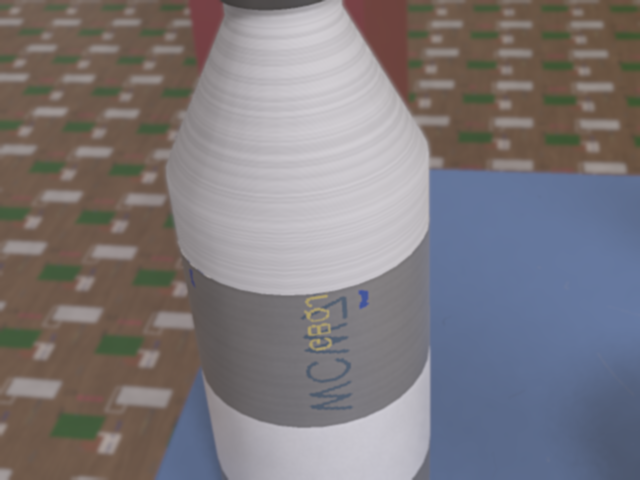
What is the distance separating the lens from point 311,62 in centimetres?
20.1

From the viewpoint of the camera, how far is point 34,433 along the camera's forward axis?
1446 mm

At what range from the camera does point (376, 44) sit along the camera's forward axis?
1406 mm

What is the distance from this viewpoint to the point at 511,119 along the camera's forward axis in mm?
2151

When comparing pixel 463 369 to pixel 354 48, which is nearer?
pixel 354 48

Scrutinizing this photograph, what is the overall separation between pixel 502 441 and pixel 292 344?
0.409ft

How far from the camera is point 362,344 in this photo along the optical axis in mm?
228

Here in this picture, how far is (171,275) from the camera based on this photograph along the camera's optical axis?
69.00 inches

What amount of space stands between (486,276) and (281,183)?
20.7 centimetres

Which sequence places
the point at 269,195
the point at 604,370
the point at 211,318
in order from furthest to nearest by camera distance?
the point at 604,370 > the point at 211,318 > the point at 269,195

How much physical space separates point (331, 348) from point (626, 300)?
0.625ft

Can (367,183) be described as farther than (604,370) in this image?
No

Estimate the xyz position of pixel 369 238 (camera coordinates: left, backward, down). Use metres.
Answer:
(-0.011, -0.212, 0.000)

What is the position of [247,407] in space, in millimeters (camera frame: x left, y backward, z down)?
(18, -242, 43)

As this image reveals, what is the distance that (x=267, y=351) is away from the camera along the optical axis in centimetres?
22.7

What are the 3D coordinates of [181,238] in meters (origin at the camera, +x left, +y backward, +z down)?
(0.033, -0.228, 0.000)

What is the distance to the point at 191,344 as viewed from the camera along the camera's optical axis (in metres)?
1.590

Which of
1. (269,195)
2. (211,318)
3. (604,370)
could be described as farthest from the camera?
(604,370)

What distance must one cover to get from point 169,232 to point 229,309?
166.8cm

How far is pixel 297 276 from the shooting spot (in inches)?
8.37

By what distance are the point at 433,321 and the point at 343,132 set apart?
18.1 cm

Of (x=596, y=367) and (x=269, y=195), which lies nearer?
(x=269, y=195)

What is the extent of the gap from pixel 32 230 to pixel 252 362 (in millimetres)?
1769
